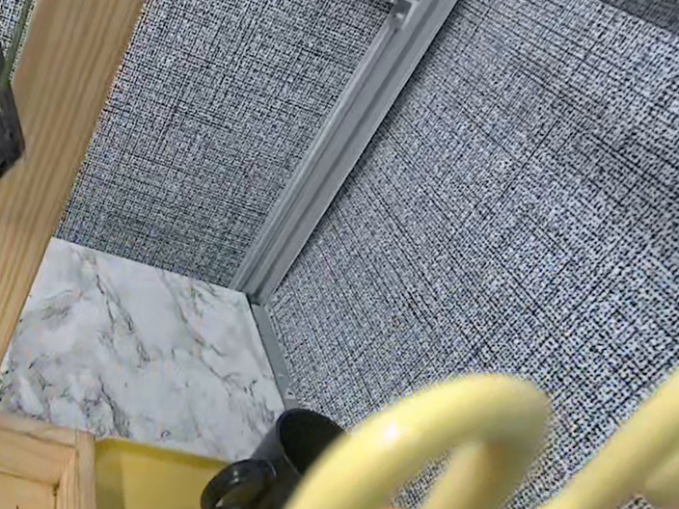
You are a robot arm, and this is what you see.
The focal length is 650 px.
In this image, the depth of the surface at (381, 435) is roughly 8.1 centimeters.
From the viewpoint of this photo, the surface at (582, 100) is 62.2 centimeters away.
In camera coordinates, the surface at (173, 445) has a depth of 59.8 centimeters.
